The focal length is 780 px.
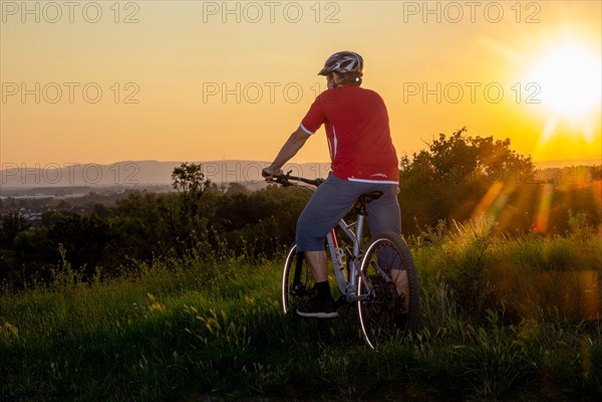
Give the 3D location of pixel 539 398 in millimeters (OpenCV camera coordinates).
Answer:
(1615, 1337, 5270)

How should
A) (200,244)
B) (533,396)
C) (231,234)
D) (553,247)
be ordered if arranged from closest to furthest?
(533,396), (553,247), (200,244), (231,234)

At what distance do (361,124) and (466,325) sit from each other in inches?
79.9

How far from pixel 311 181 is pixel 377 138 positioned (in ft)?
2.94

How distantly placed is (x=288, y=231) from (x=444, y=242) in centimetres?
3827

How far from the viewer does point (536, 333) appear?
611cm

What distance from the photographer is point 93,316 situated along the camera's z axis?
27.2 feet

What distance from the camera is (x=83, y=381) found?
20.7 ft

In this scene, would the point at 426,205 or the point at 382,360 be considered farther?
the point at 426,205

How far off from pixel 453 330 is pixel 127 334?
297 cm

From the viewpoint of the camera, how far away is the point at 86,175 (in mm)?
26438

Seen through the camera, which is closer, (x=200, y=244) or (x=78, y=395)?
(x=78, y=395)

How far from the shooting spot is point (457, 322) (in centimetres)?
654

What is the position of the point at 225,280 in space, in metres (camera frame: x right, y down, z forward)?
(-0.99, 1.05, 10.20)

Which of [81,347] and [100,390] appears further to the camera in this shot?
[81,347]

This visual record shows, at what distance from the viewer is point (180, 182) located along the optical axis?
51.6 m

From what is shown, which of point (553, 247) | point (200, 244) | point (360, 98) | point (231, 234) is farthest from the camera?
point (231, 234)

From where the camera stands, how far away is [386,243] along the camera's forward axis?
6.52 m

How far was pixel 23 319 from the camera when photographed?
9.85 metres

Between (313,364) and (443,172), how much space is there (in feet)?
189

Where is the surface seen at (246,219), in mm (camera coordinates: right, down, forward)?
(-5294, 1797, 75250)

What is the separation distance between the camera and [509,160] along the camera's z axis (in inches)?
2672

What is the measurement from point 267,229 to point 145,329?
146 feet
